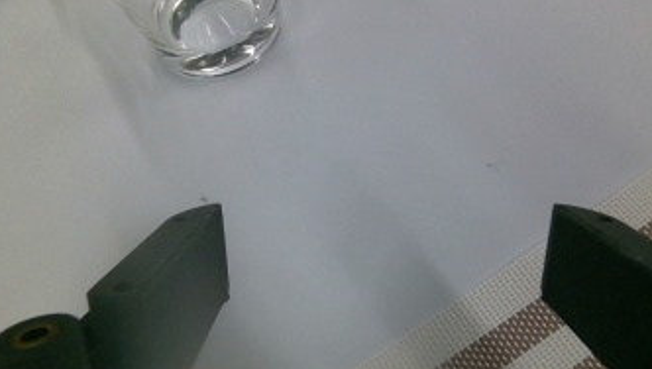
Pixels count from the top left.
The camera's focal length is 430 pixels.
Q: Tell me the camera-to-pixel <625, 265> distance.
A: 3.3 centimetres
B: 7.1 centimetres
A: B: 7.1 centimetres
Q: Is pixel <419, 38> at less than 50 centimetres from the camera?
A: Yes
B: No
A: A: Yes
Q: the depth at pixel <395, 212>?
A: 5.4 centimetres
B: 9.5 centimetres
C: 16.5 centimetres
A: C: 16.5 centimetres
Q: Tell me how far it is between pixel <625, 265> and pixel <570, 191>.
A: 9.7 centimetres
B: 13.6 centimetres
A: A: 9.7 centimetres
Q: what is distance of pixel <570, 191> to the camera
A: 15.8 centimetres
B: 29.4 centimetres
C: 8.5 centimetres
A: A: 15.8 centimetres
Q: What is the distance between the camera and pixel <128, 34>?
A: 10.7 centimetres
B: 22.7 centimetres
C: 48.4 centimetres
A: B: 22.7 centimetres
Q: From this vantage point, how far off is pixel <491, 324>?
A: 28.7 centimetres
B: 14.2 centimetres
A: B: 14.2 centimetres
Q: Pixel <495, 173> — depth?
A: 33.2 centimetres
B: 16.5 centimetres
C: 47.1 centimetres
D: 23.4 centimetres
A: B: 16.5 centimetres
